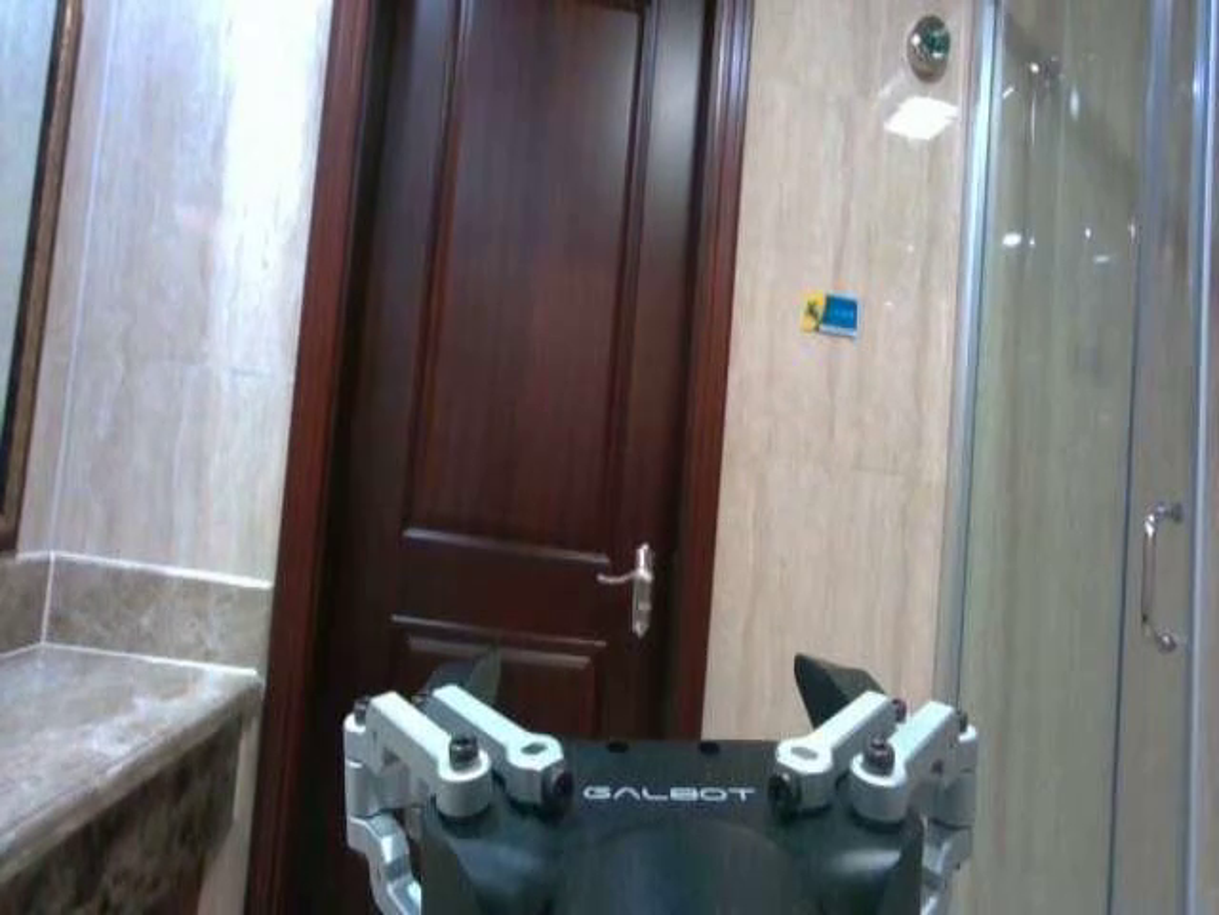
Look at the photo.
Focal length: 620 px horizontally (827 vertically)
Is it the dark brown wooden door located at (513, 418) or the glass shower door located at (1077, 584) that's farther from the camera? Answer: The dark brown wooden door
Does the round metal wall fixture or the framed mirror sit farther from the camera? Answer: The round metal wall fixture
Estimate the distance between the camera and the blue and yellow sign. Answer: 1308 millimeters
